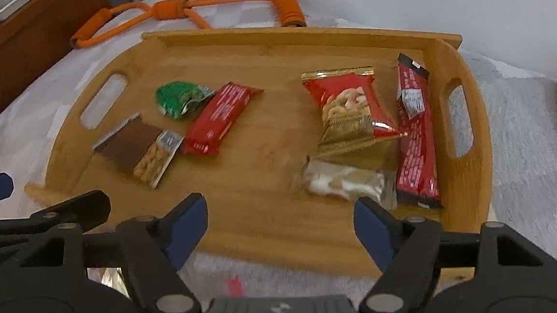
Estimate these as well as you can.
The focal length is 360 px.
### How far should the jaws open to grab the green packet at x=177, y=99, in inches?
About 1.8 inches across.

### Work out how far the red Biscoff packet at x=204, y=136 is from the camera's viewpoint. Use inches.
I'd estimate 11.0 inches.

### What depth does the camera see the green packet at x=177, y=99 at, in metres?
0.308 metres.

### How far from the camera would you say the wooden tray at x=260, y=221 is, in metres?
Close to 0.237 metres.

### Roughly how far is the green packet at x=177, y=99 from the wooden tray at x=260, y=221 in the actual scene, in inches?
About 5.3 inches apart.

